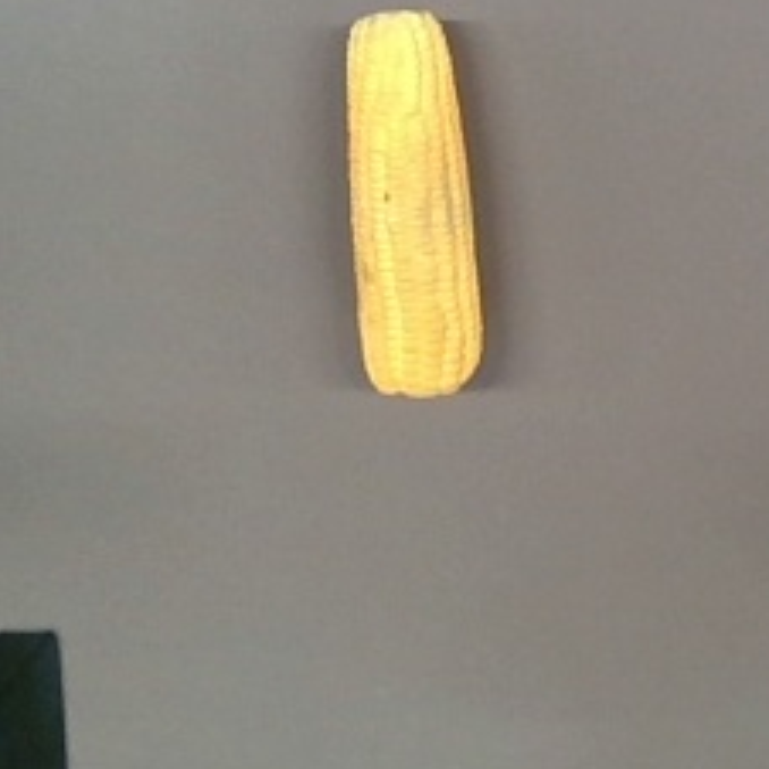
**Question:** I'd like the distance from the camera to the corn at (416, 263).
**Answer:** The depth is 516 millimetres.

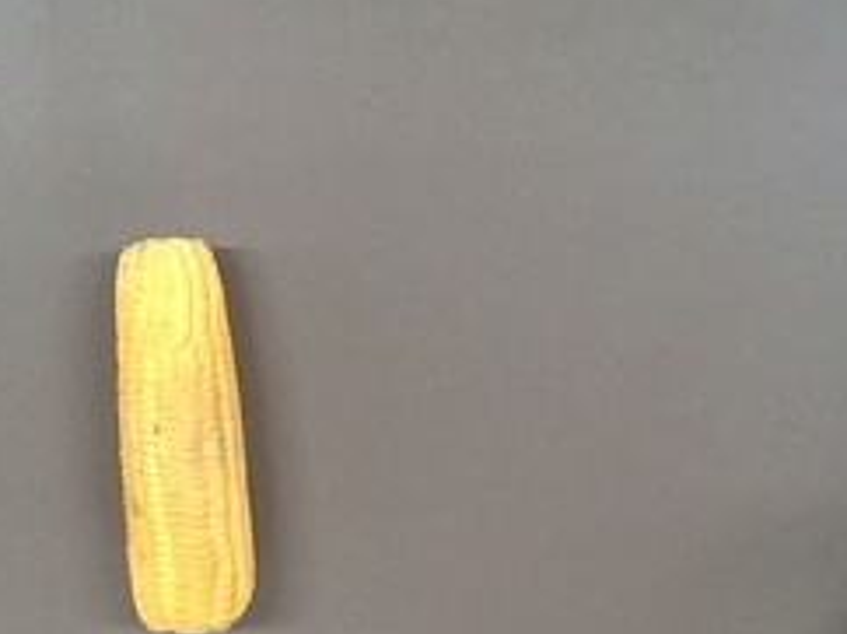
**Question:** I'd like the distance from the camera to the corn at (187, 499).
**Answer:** The depth is 516 millimetres.

